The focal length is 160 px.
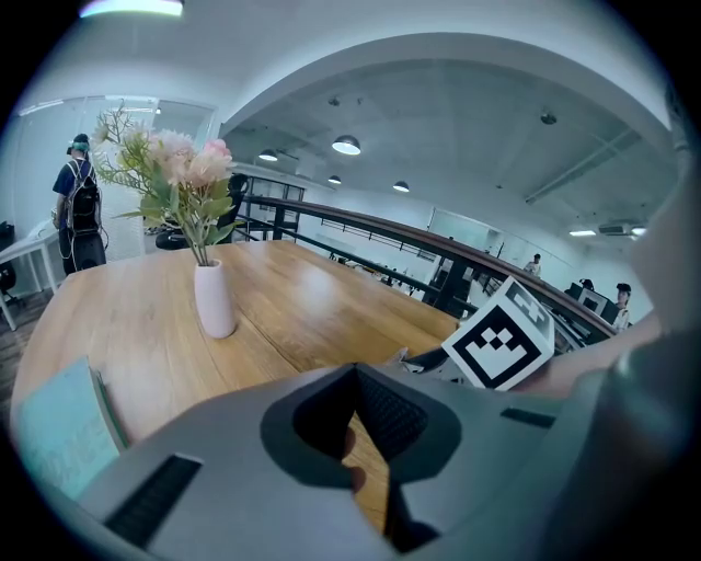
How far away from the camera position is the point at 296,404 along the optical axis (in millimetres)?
55

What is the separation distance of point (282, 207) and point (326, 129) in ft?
12.782

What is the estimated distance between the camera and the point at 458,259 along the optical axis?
1.859ft

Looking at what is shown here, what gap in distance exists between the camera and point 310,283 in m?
0.485

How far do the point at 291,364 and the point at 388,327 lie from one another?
235mm

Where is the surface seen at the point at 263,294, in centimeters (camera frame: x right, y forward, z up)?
(-21.0, 37.0, -3.1)

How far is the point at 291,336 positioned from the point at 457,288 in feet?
2.062

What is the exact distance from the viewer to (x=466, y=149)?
8.193 ft

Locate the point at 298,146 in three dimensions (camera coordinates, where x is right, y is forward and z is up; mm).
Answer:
(-1585, 4082, 4126)

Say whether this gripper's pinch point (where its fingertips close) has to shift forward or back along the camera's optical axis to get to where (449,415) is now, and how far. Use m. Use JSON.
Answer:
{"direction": "back", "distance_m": 0.066}

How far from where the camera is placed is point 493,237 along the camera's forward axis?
3.731 meters

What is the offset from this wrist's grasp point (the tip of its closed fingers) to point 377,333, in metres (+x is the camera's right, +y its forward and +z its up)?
(0.050, 0.236, -0.061)

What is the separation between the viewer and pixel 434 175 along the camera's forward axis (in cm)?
368.7

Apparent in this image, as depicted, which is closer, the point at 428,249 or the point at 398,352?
the point at 398,352

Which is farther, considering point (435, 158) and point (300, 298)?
point (435, 158)

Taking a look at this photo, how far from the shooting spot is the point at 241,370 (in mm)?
189

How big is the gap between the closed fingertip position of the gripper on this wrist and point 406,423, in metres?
0.057

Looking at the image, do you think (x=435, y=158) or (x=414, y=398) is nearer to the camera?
(x=414, y=398)

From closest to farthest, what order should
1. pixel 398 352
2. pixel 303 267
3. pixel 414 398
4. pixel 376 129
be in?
pixel 414 398 → pixel 398 352 → pixel 303 267 → pixel 376 129

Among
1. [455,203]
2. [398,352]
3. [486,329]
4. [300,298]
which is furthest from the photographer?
[455,203]

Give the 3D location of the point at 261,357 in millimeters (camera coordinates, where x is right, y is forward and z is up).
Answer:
(-136, 220, -117)

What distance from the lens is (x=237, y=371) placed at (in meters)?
0.185

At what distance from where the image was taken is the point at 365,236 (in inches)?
222.91

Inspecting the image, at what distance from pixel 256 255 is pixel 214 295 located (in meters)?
0.431

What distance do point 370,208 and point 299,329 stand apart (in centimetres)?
568.2

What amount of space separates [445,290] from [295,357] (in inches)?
24.26

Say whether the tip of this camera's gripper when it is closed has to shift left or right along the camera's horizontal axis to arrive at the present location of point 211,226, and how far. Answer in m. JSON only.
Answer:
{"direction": "left", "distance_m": 0.191}
